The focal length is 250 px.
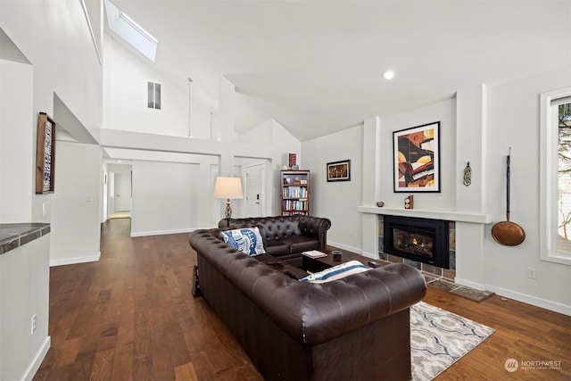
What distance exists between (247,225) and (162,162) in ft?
14.9

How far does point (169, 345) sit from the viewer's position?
6.82 feet

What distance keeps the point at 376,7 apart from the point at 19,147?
345 cm

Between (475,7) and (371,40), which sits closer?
(475,7)

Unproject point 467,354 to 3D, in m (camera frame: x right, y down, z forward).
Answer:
(1.42, 1.28, 1.96)

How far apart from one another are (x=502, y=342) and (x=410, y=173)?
8.32 ft

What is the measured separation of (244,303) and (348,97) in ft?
12.5

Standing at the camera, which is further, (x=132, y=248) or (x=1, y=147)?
(x=132, y=248)

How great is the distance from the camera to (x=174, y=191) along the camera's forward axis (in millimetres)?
7379

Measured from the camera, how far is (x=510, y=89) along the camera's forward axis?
3.01m

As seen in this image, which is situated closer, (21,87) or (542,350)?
(21,87)

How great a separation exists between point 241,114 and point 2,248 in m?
5.88

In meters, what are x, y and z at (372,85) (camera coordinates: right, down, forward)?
(1.35, -1.64, 3.93)

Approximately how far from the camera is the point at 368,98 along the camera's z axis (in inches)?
167

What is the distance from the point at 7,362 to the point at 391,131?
498 cm

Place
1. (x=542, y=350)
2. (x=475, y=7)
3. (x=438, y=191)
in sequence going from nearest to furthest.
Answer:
(x=542, y=350) → (x=475, y=7) → (x=438, y=191)

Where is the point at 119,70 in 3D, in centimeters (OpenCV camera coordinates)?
(-428, -310, 650)

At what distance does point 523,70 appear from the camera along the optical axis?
113 inches

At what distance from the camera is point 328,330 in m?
1.13

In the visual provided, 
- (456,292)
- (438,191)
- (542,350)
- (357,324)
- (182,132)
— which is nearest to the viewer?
(357,324)

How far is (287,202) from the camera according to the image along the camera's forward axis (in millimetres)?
6047

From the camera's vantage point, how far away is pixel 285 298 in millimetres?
1221

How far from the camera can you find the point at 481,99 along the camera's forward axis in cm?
319
